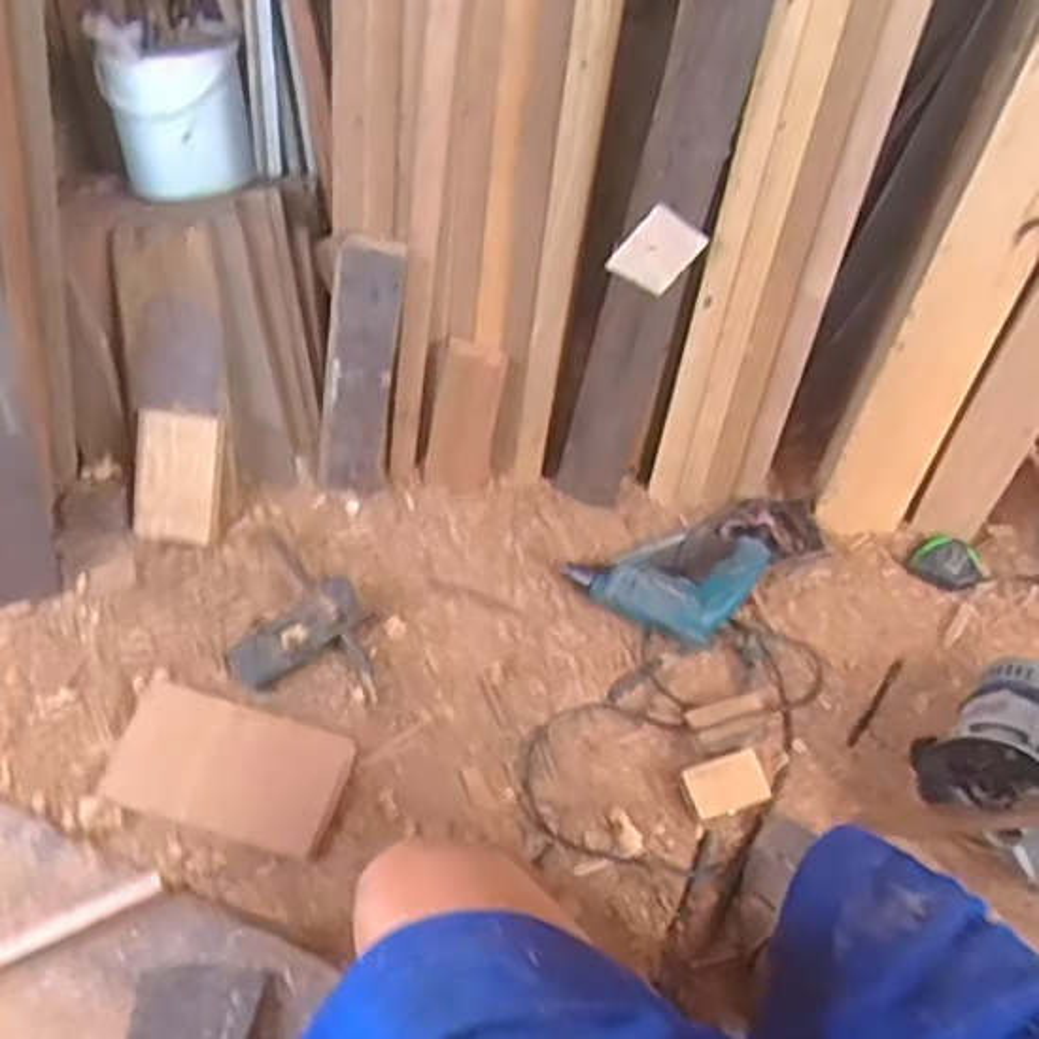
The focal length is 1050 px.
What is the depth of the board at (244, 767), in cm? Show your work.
Endpoints: (120, 736), (337, 807)
True size ≈ 26.3 cm
Size in pixels = √((337 − 120)² + (807 − 736)²) = 228 px
Depth = focal length × true size / size in pixels = 1050 × 26.3 / 228 = 121.1 cm
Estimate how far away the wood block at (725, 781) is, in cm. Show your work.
Endpoints: (687, 799), (765, 773)
True size ≈ 9.9 cm
Size in pixels = √((765 − 687)² + (799 − 773)²) = 82 px
Depth = focal length × true size / size in pixels = 1050 × 9.9 / 82 = 126.8 cm
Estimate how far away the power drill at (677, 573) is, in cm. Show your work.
Endpoints: (582, 591), (811, 507)
True size ≈ 31.5 cm
Size in pixels = √((811 − 582)² + (591 − 507)²) = 244 px
Depth = focal length × true size / size in pixels = 1050 × 31.5 / 244 = 135.6 cm
